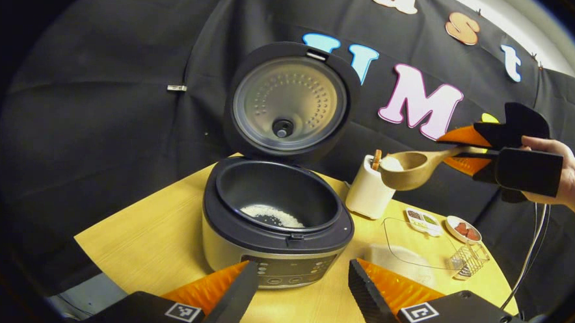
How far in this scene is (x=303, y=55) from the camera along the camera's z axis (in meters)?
0.284

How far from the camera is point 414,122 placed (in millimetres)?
759

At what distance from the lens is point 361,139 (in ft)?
2.709

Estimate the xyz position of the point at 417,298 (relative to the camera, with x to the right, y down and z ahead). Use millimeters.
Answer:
(65, 80, 68)

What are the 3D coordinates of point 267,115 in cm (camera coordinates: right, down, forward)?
(-3.7, -9.7, 37.6)

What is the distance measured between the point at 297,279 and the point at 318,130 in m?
0.306

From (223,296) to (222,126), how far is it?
87.7cm

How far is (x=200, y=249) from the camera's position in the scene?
0.321 m

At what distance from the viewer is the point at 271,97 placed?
35.2 centimetres

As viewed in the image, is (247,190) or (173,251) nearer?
(173,251)

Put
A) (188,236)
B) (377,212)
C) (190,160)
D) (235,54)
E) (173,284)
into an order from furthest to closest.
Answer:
(190,160), (235,54), (377,212), (188,236), (173,284)

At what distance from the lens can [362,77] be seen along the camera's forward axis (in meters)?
0.757

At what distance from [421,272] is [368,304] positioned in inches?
16.64

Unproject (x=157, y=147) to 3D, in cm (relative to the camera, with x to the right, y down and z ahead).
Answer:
(-59.3, -7.6, 80.9)

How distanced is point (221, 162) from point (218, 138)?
59.2 centimetres

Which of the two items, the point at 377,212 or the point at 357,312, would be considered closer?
the point at 357,312

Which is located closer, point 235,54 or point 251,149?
point 251,149

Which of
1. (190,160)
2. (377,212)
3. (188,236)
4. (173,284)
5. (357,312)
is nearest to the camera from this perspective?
(173,284)

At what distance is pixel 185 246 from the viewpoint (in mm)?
314

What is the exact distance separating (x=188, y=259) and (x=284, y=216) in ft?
0.712

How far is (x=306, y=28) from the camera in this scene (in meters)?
0.735

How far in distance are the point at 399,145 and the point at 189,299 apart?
0.911 m

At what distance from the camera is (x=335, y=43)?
0.736 meters
